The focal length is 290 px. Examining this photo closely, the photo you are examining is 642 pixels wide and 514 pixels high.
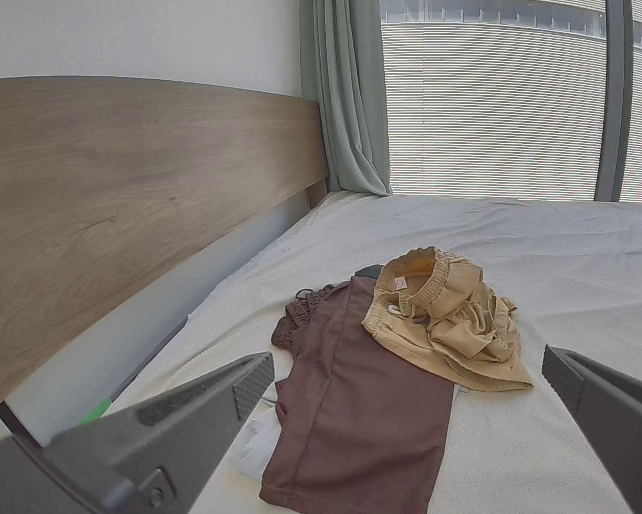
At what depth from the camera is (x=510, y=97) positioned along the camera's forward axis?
109.9 centimetres

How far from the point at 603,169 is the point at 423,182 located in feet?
3.564

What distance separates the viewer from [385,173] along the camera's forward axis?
4.559 feet

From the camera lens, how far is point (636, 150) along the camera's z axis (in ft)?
2.825

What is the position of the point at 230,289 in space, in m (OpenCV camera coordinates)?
(-0.216, 0.077, 0.698)

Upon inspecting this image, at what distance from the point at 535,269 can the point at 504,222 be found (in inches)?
15.44

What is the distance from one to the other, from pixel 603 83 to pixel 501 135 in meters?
0.726

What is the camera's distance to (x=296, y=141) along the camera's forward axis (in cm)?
113.8

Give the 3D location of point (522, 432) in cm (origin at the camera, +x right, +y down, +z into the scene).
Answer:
(24.5, 24.8, 29.1)

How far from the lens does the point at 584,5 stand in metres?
0.717

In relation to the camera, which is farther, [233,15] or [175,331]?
[233,15]

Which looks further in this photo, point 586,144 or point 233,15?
point 586,144

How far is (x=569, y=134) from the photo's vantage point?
1.068m

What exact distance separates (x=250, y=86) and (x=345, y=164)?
599 mm

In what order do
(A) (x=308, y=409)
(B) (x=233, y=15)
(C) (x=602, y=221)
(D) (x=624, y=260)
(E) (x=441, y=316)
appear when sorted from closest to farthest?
(A) (x=308, y=409)
(E) (x=441, y=316)
(D) (x=624, y=260)
(B) (x=233, y=15)
(C) (x=602, y=221)

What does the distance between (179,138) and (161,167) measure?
8.4 centimetres

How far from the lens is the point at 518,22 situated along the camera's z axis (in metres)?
0.912

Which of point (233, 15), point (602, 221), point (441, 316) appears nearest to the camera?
point (441, 316)

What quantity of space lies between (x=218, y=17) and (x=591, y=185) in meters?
1.953

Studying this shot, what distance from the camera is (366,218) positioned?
3.590 feet

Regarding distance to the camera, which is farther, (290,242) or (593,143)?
(593,143)

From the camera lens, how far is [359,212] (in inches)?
46.00

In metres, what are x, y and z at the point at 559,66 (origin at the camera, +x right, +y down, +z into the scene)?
(1.196, -0.988, 0.935)
